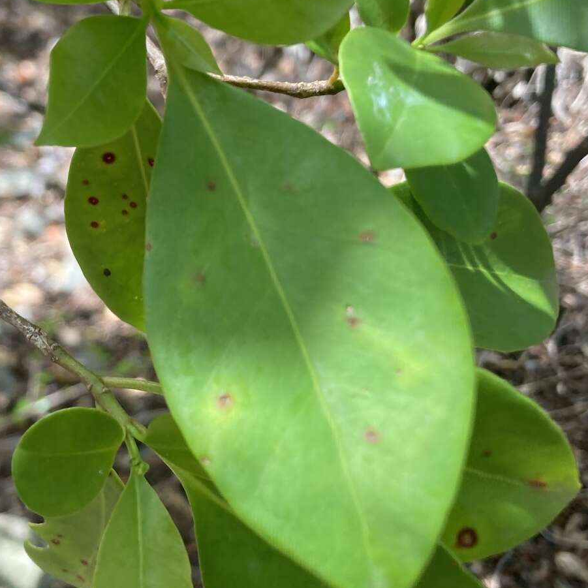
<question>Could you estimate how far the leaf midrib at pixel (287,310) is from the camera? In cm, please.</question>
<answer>20.6 centimeters.</answer>
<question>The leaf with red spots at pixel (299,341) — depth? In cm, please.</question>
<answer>20.4 centimeters.</answer>
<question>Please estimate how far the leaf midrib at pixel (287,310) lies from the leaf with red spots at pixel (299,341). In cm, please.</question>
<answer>0.5 centimeters.</answer>
